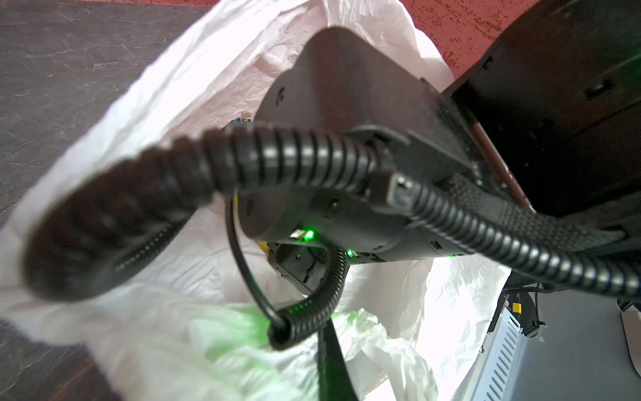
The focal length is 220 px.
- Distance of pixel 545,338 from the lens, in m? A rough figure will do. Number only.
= 0.36
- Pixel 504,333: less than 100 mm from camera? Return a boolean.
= false
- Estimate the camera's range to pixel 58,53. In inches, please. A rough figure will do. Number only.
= 13
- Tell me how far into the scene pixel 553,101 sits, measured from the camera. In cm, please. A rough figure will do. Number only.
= 8
